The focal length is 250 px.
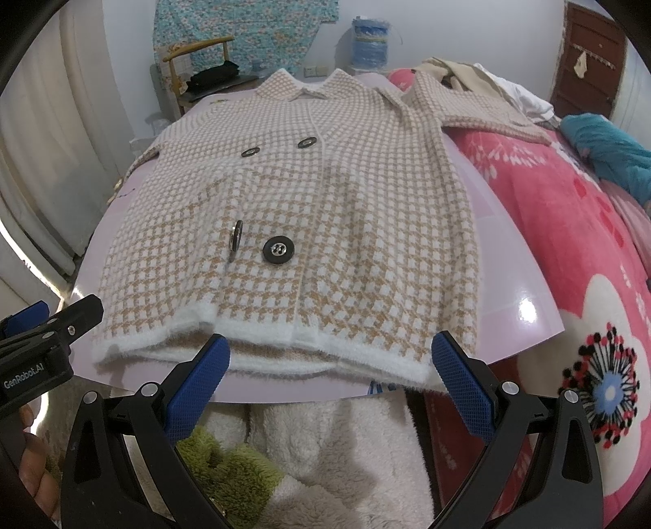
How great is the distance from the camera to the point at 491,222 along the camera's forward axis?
226mm

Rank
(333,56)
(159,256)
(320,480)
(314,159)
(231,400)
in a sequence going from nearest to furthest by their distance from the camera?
1. (320,480)
2. (231,400)
3. (159,256)
4. (314,159)
5. (333,56)

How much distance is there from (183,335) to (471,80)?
0.763 metres

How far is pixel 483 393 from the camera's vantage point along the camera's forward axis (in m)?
0.064

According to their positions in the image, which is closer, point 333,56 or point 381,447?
point 381,447

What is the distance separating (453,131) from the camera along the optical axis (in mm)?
346

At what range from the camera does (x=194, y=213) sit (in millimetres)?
222

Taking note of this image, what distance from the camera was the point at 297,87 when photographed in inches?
18.16

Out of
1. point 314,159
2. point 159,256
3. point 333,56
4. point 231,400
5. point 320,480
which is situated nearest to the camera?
point 320,480

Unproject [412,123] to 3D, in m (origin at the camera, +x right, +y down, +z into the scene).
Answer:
(0.123, -0.221, 0.323)

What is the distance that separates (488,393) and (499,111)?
1.932 ft

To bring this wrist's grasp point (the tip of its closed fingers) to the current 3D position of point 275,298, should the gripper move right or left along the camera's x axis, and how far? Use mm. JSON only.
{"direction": "left", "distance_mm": 42}

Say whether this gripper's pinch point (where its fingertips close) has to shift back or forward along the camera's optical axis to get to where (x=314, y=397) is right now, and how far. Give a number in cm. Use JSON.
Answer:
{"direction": "forward", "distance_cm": 3.0}

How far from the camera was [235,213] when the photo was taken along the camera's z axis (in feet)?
0.661

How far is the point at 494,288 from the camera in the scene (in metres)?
0.185

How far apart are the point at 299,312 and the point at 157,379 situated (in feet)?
0.437

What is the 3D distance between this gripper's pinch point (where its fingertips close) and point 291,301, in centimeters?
6.1

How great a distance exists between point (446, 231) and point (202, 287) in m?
0.214

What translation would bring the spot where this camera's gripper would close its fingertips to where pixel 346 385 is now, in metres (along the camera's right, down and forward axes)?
(0.009, 0.045, 0.034)

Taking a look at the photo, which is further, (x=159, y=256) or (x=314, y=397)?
(x=159, y=256)

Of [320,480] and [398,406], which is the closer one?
[320,480]

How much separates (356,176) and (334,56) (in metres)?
1.789

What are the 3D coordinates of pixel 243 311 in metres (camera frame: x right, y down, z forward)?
(-0.064, 0.031, 0.174)

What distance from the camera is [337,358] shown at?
16.5cm

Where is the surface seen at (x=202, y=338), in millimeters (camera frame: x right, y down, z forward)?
(-97, 52, 168)

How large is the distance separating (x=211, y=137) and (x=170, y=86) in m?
1.639

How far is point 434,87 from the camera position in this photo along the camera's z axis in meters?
0.349
